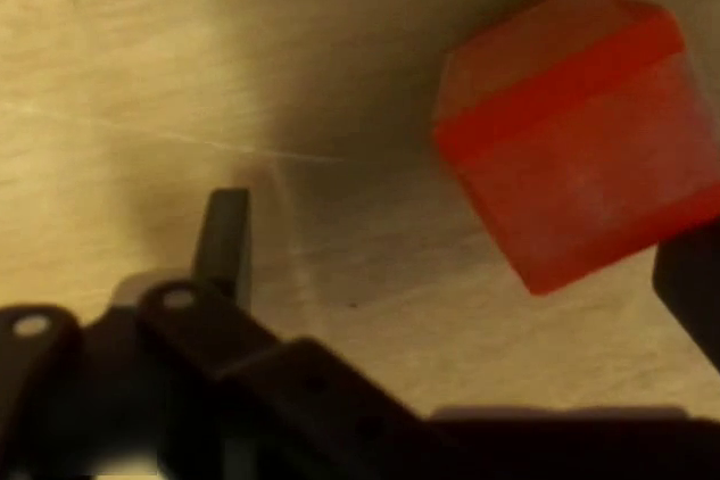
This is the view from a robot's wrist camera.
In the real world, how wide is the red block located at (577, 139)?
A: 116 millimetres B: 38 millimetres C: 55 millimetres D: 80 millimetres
B

